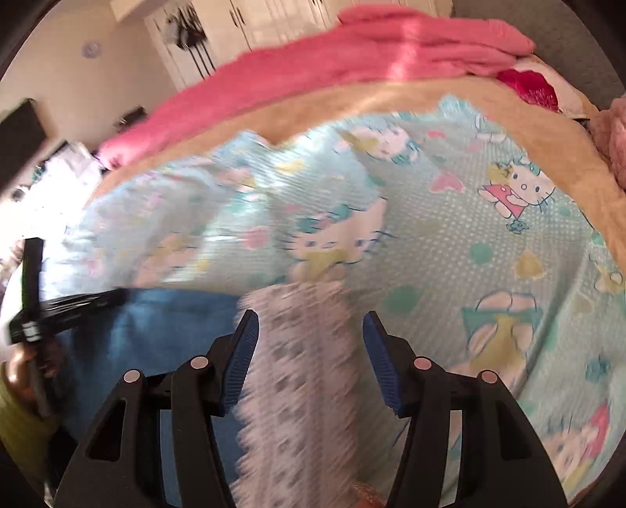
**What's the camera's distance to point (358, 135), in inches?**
11.4

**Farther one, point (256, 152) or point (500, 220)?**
point (256, 152)

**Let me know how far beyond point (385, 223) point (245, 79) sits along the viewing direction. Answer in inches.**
13.9

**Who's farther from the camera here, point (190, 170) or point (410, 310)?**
point (190, 170)

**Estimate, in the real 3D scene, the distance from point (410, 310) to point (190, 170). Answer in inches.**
16.6

